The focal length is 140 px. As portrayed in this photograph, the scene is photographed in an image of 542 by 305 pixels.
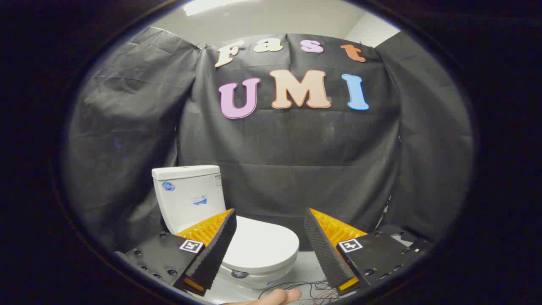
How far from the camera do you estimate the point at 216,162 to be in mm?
857

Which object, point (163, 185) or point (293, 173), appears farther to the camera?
point (293, 173)

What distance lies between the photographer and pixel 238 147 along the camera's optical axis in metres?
0.845

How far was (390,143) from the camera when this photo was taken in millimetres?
722

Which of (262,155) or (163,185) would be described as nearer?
(163,185)

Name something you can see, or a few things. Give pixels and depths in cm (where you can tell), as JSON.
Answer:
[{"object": "white toilet", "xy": [253, 271]}, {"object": "tank", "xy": [188, 195], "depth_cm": 49.8}]

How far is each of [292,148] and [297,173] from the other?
0.179 meters

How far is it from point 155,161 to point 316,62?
1310 millimetres

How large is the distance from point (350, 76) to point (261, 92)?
0.628 metres

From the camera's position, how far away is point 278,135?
808 mm

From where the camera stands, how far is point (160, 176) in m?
0.393

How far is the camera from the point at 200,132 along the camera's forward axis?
85.6cm

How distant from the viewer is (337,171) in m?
0.793

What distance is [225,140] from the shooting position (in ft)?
2.790

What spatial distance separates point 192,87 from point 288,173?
1.062 meters

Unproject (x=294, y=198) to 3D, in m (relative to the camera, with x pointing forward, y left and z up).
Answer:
(0.821, -0.126, -0.284)

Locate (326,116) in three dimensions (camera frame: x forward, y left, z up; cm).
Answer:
(74.9, -31.2, 28.5)
